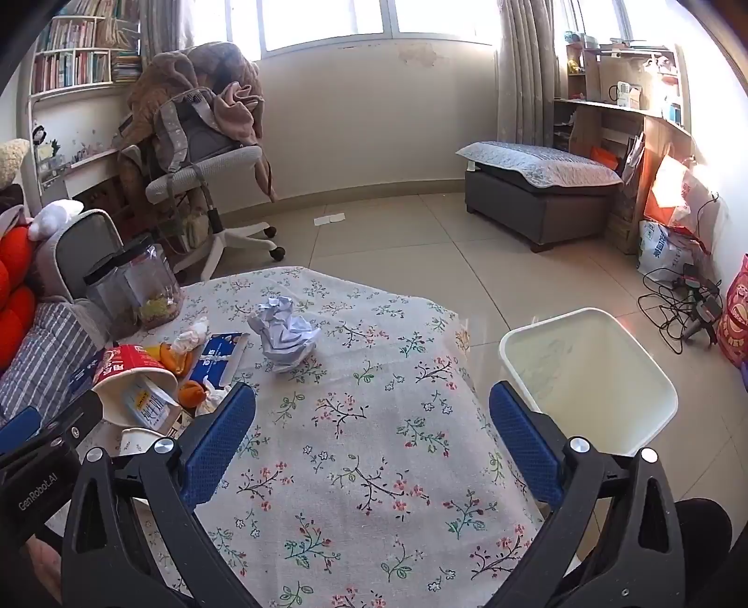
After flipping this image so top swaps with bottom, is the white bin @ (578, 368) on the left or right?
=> right
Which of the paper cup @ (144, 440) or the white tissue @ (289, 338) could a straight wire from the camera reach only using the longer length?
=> the white tissue
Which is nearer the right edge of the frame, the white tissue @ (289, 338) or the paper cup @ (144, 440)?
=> the white tissue
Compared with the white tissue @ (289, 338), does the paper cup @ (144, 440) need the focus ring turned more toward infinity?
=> no
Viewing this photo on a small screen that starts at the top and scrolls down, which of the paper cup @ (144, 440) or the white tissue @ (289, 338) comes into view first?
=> the white tissue
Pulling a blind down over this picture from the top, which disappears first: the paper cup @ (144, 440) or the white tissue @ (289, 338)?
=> the white tissue
